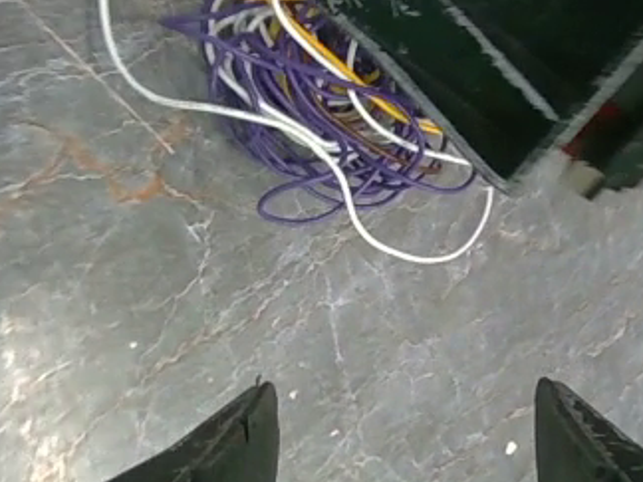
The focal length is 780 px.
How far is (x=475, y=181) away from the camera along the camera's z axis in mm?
321

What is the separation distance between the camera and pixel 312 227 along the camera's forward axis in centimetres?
27.1

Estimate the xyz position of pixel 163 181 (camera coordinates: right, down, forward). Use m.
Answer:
(-0.045, -0.017, 0.235)

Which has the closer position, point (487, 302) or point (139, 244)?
point (139, 244)

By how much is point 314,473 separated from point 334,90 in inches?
5.30

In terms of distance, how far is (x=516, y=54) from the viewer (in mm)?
182

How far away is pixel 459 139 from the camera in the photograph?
7.64 inches

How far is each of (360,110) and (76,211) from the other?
9.4 cm

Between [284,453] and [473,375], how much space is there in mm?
101

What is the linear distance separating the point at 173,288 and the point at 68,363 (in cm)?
3.7

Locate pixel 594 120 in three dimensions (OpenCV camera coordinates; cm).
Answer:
(6.4, -2.9, 18.0)

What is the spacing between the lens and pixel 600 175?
0.605 feet

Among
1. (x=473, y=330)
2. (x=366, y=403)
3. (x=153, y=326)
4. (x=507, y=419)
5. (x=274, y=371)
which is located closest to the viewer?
(x=153, y=326)

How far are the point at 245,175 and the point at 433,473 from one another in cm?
15.4

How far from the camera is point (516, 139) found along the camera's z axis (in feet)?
0.62

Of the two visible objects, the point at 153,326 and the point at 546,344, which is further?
the point at 546,344

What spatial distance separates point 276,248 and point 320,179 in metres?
0.03

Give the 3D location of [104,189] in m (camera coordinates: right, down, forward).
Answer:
(-0.059, -0.014, 0.224)

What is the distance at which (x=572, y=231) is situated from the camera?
370mm

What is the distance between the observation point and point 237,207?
9.88 inches

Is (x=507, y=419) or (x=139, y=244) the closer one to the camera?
(x=139, y=244)

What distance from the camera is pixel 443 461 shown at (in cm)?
32.4

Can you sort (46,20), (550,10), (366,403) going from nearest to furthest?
(550,10), (46,20), (366,403)
